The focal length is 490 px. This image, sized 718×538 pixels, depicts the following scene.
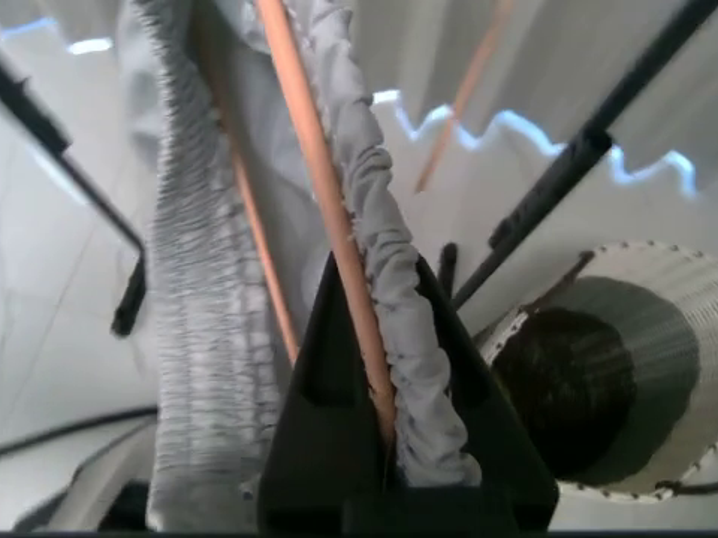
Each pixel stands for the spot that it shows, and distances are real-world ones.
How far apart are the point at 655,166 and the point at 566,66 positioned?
42.3 cm

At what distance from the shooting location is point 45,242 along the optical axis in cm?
113.9

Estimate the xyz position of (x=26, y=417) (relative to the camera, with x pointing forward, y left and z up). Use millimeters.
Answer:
(1005, 724, -324)

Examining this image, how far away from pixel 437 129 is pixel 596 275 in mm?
635

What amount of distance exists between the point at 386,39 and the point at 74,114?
857mm

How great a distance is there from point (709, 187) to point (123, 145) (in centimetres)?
156.6

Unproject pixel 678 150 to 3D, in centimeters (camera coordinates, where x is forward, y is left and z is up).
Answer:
(125.9, -80.9, 30.2)

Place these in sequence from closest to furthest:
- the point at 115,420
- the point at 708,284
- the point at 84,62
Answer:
the point at 708,284 < the point at 115,420 < the point at 84,62

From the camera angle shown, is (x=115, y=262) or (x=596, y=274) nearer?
(x=596, y=274)

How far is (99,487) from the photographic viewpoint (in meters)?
0.769

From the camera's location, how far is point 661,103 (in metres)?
1.144

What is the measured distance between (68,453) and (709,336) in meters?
1.252

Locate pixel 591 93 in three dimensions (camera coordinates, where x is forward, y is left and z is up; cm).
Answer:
(116.7, -54.9, 41.7)

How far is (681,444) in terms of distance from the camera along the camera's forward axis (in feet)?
2.401

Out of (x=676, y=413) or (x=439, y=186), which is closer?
(x=676, y=413)

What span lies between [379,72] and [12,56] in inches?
41.22

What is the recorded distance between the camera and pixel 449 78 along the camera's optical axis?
1.176m

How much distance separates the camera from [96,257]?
1.138 meters

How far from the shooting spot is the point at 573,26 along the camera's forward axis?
1.022 m

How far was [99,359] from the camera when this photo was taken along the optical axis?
3.477 feet

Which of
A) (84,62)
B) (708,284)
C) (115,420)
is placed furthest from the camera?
(84,62)

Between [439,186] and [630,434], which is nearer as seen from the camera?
[630,434]

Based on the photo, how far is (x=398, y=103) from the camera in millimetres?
1314
